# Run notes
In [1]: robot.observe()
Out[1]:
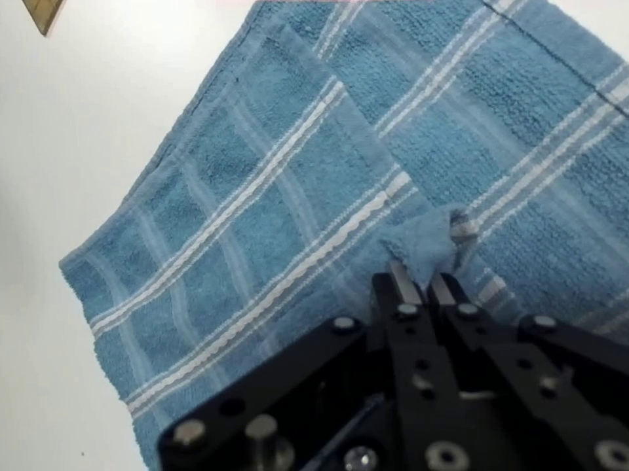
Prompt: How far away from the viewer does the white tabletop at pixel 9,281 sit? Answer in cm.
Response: 39.7 cm

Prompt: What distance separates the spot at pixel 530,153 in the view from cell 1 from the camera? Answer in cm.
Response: 16.8 cm

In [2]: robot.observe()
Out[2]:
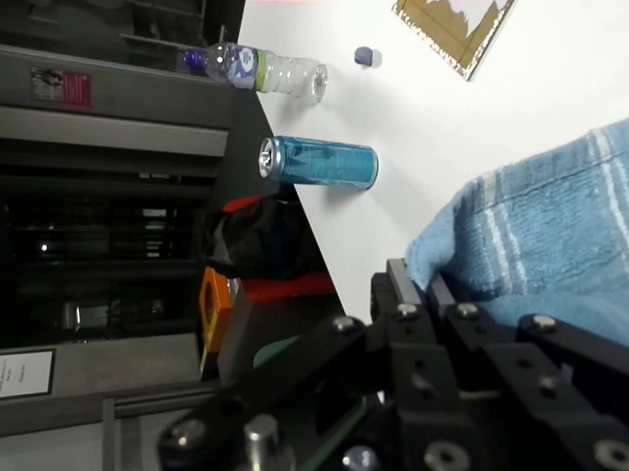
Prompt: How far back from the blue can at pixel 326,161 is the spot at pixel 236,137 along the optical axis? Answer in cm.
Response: 348.7 cm

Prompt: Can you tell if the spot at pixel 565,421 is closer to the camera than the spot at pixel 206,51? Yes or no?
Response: yes

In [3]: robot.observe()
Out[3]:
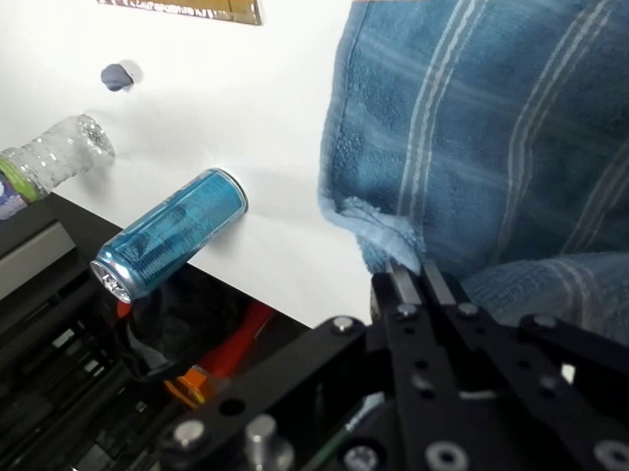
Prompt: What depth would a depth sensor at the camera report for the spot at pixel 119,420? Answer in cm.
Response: 487.2 cm

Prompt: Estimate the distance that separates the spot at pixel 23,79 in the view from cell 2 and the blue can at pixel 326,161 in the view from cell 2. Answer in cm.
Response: 387.8 cm

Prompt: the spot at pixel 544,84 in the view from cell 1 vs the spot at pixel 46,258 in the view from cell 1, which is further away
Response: the spot at pixel 46,258 in the view from cell 1

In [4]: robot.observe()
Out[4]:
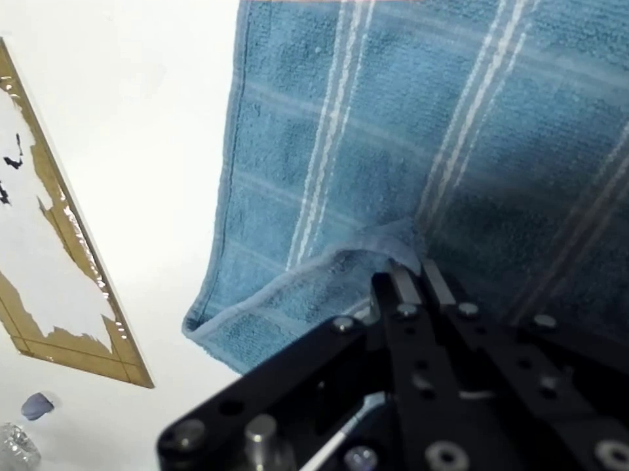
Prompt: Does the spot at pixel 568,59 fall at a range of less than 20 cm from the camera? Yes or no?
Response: yes

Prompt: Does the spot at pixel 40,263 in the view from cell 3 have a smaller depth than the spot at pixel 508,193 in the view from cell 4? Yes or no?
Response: no

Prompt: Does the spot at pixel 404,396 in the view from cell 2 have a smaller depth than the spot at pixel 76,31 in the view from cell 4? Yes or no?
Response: yes

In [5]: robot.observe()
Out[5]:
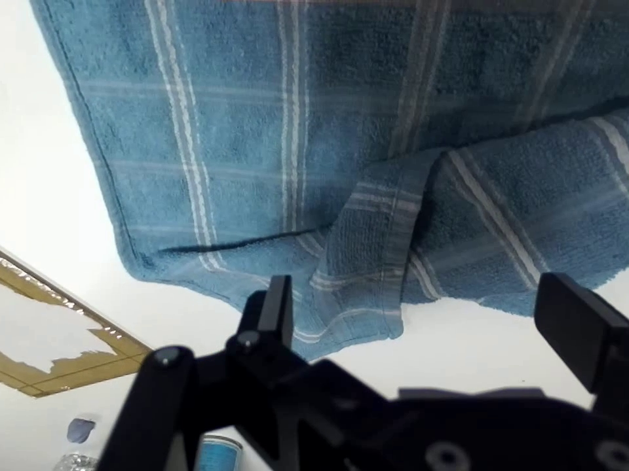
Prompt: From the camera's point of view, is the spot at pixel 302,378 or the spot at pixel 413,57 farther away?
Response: the spot at pixel 413,57

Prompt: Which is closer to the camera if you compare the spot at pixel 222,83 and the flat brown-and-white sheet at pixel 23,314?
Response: the spot at pixel 222,83

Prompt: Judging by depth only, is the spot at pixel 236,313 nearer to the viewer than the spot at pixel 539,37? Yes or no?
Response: no

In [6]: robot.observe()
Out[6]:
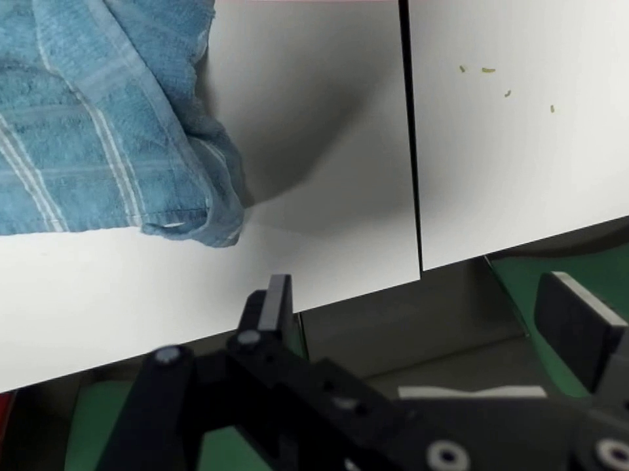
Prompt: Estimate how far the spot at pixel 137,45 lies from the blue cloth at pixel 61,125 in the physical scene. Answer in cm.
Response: 10.2 cm

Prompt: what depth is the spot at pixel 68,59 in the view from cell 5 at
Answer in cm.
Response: 21.5 cm

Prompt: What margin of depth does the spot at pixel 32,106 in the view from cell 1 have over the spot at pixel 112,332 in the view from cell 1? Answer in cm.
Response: 8.5 cm

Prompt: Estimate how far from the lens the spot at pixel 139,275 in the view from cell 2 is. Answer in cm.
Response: 504.8 cm

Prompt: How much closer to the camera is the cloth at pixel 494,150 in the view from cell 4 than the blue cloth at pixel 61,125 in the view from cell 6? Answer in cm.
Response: 10.1 cm

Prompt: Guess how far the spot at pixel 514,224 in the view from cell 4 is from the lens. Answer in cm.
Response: 18.4 cm

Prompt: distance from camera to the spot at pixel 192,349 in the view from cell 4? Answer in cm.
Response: 34.9 cm

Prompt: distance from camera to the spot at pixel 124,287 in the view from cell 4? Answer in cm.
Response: 35.5 cm

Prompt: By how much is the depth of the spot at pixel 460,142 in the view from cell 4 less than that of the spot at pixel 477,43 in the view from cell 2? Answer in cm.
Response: 29.4 cm

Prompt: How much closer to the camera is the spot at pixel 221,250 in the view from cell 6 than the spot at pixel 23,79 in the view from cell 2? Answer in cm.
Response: 316.4 cm

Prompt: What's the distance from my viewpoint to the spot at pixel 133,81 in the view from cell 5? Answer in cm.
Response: 22.0 cm

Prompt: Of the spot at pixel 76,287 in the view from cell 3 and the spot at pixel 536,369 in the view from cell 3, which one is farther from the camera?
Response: the spot at pixel 76,287 in the view from cell 3

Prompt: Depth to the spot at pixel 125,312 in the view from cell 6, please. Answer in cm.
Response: 41.9 cm

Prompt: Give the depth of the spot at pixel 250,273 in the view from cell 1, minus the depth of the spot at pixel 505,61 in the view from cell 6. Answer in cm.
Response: -6.6 cm

